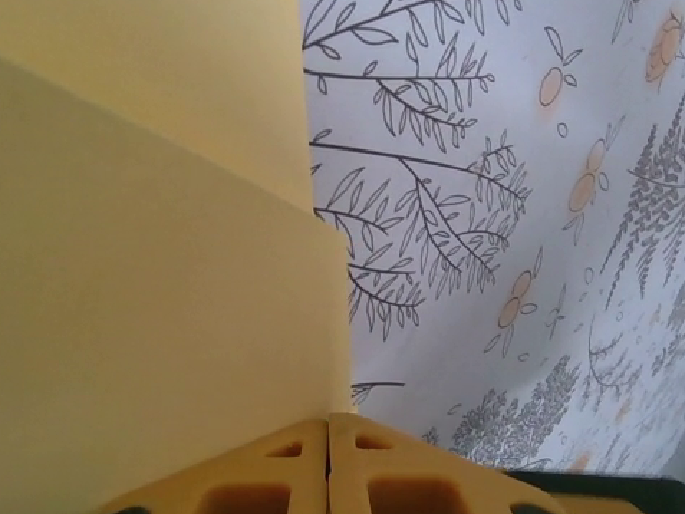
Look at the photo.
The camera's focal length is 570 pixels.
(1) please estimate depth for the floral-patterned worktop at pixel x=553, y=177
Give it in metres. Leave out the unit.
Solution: 0.135
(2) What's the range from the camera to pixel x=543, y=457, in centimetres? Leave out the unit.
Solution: 23.3
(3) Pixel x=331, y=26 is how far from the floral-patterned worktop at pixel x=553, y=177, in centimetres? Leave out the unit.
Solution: 8.2
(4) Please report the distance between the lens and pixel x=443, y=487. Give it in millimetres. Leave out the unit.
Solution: 72
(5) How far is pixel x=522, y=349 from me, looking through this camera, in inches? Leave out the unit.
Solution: 6.5
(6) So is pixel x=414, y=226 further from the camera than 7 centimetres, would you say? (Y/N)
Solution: Y
